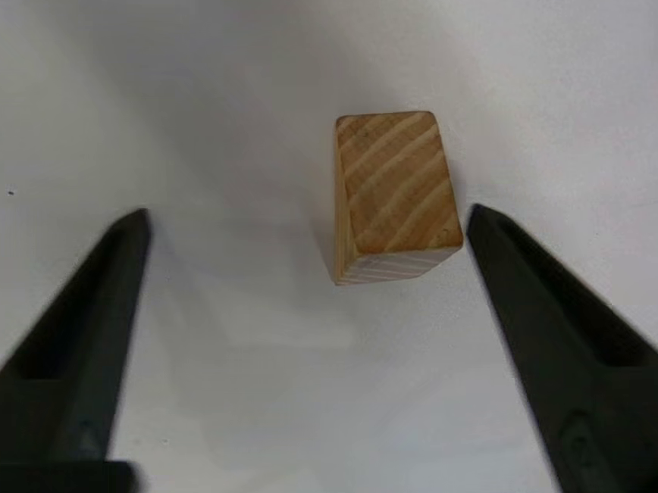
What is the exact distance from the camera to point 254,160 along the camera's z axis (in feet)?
0.40

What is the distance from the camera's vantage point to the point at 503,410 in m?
0.18

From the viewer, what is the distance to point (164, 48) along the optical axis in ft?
0.34

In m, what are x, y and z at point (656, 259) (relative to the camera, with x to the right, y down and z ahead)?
(0.101, 0.004, 0.162)

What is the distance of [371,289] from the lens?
5.80 inches

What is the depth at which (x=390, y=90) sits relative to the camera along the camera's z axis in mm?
119

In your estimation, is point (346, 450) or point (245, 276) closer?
point (245, 276)

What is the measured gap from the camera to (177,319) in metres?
0.14

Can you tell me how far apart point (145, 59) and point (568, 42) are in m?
0.10

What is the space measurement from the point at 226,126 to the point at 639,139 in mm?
110

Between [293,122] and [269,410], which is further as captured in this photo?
[269,410]

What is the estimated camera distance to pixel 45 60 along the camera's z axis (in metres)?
0.10

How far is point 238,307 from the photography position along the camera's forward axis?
141 millimetres

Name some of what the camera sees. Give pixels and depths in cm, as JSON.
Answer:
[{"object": "triangular wedge block", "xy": [396, 194], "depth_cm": 11.7}]

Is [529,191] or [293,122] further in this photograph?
[529,191]

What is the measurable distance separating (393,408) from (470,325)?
41 mm

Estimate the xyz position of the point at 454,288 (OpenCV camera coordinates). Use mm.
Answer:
(37, 13, 152)

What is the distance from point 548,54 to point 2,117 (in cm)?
13.0
